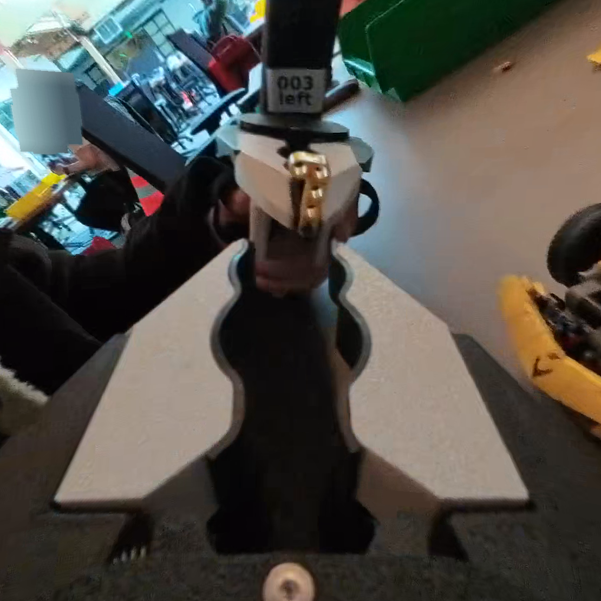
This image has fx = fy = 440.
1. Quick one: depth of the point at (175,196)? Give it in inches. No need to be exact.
roughly 14in
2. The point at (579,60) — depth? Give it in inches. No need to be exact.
roughly 15in
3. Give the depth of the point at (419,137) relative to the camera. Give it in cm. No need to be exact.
roughly 45cm
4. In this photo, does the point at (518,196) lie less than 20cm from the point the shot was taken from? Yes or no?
no
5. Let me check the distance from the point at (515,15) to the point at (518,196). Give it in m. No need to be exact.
roughly 0.35m
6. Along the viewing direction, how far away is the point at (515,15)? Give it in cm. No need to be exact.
roughly 51cm
